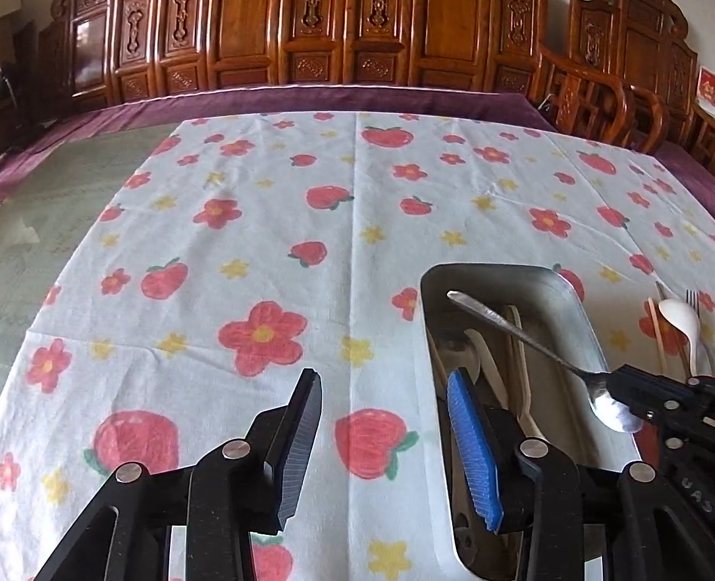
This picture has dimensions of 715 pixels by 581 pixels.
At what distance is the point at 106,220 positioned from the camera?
0.391m

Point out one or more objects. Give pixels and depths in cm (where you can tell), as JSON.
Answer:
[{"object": "metal tray", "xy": [559, 317], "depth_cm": 26.4}, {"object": "tablecloth", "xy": [266, 248], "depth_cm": 35.3}, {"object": "metal spoon", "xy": [525, 337]}]

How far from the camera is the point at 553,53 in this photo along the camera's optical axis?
2.984ft

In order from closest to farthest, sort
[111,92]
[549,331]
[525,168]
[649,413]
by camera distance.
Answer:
[649,413] → [549,331] → [525,168] → [111,92]

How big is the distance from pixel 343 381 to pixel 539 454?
0.630ft

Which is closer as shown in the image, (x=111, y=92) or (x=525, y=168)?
(x=525, y=168)

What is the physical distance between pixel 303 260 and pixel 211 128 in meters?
0.399

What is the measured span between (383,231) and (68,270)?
0.361 meters

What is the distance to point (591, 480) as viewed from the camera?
67 millimetres

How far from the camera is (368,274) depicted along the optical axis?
1.085 ft

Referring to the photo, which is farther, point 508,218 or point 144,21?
point 144,21

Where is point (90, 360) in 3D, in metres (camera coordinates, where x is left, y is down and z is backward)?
(0.231, 0.060, -0.257)

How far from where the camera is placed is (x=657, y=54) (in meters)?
0.905

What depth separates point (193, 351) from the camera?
27.0cm

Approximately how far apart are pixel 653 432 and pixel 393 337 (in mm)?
233

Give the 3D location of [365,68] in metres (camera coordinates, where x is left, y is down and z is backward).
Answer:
(-0.014, -0.742, -1.097)

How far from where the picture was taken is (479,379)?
251 mm

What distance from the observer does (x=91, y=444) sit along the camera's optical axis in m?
0.208
